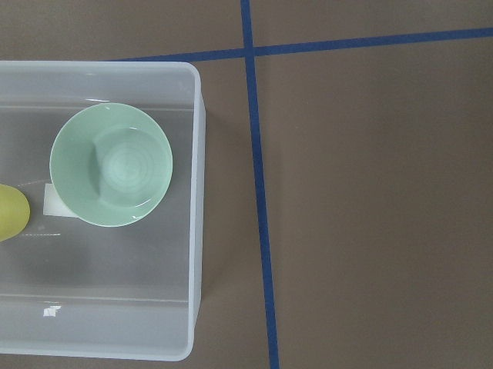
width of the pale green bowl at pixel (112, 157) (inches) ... 4.6
